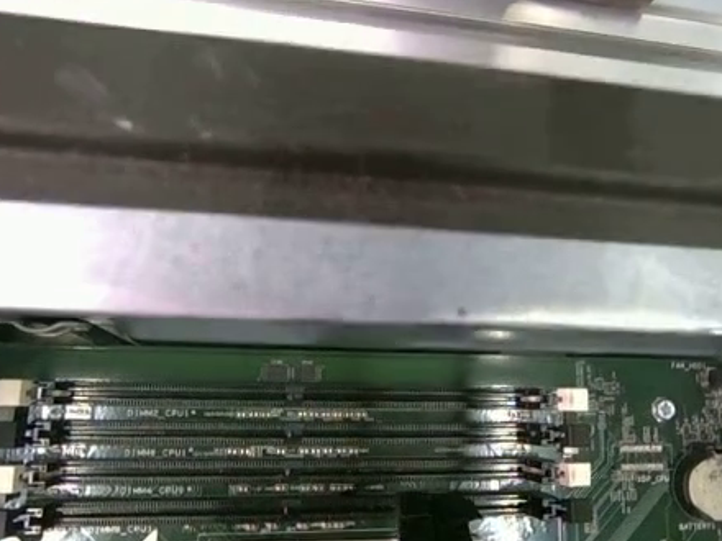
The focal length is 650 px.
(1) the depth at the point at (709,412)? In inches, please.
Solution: 8.1 in
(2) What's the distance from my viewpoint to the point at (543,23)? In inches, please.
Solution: 9.9 in
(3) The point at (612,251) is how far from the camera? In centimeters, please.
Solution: 4.6 cm
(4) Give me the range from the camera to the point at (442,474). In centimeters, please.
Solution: 18.8 cm
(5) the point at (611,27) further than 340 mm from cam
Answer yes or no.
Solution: no
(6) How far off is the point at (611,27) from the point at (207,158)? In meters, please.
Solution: 0.257 m
